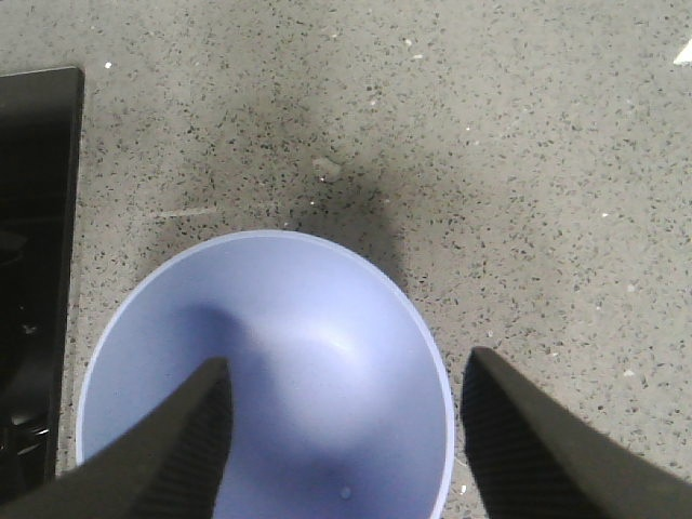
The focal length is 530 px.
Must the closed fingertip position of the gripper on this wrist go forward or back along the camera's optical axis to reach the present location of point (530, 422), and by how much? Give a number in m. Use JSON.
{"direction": "back", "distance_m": 0.034}

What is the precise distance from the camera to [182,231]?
0.990ft

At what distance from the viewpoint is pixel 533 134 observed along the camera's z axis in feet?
0.930

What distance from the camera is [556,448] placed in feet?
0.248

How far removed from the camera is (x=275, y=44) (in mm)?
319

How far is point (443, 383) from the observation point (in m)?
0.194

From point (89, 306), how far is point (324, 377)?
14.3cm

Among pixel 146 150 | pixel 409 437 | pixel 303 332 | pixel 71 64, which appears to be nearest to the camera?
pixel 409 437

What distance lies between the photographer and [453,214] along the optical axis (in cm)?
28.1

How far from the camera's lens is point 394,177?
0.290m

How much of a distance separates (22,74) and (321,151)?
0.201 meters

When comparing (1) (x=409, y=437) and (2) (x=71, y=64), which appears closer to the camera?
(1) (x=409, y=437)

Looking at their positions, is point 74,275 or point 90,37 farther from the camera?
point 90,37

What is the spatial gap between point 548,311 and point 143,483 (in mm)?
232

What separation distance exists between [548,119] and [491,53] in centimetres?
5.0

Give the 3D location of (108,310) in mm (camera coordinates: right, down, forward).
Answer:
(-135, 35, 299)

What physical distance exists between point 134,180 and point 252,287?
11.5 cm

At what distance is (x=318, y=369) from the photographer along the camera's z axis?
10.48 inches

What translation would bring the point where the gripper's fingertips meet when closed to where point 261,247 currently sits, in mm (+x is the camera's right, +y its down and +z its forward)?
(-39, -32, 108)

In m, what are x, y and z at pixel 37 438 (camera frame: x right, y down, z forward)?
(-0.166, 0.101, 0.284)

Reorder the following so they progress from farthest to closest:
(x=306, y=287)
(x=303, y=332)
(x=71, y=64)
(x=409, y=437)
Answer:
1. (x=71, y=64)
2. (x=303, y=332)
3. (x=306, y=287)
4. (x=409, y=437)

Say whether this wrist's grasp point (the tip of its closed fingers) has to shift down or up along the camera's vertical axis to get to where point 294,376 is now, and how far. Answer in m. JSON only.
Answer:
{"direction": "down", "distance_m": 0.033}

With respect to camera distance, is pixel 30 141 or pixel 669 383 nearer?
pixel 669 383

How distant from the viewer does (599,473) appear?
6.9cm

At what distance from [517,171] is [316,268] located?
0.124 metres

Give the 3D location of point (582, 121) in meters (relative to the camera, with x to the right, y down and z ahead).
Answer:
(0.122, -0.067, 0.281)

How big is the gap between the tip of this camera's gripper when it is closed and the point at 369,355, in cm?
13.4
